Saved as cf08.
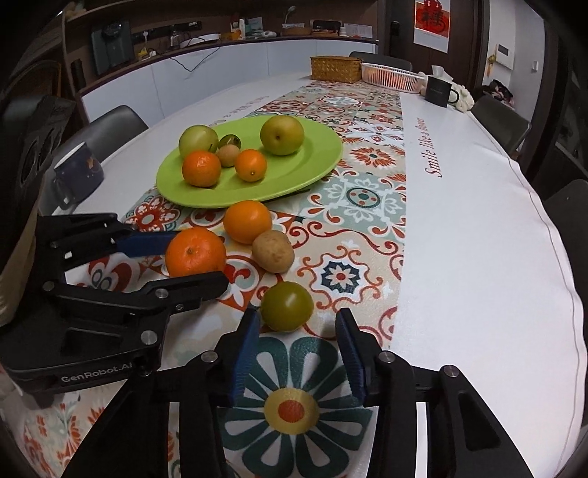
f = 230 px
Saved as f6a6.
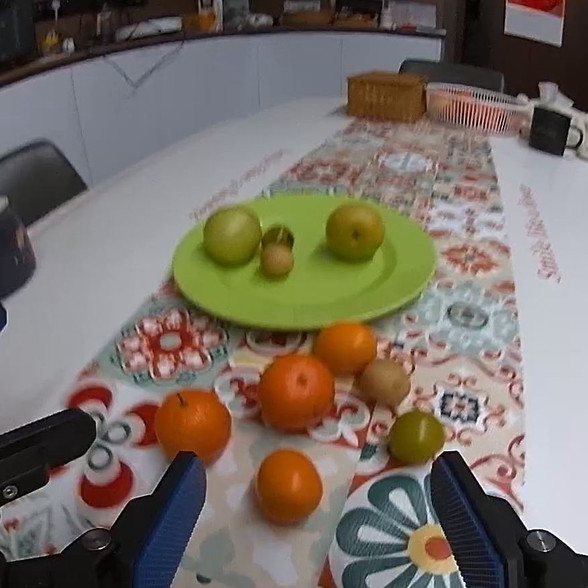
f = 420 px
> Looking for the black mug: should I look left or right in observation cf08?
Right.
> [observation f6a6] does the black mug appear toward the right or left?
Right.
